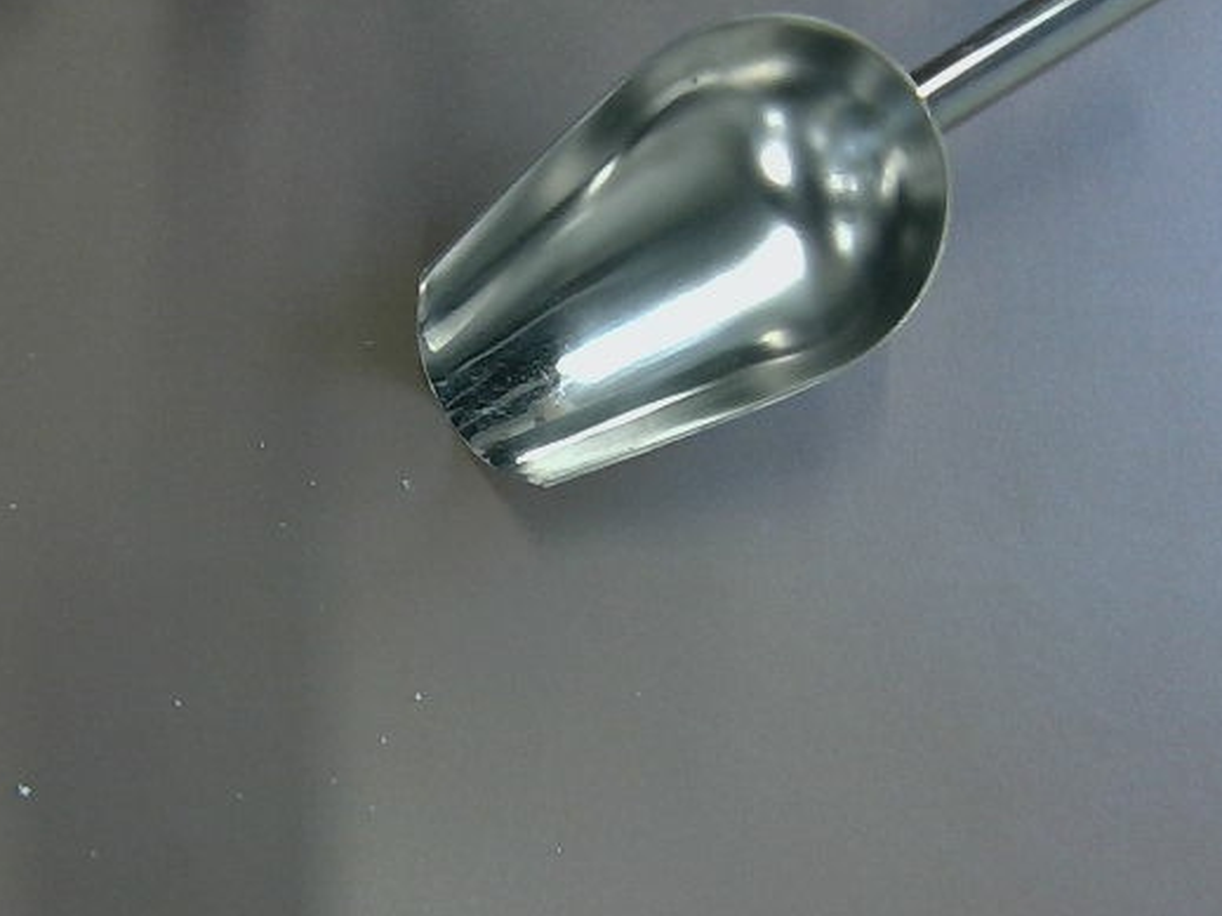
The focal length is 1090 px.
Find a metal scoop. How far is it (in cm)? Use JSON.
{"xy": [702, 239], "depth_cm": 30.0}
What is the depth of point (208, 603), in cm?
32.0
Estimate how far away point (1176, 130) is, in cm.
32.8
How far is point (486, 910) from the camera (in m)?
0.322
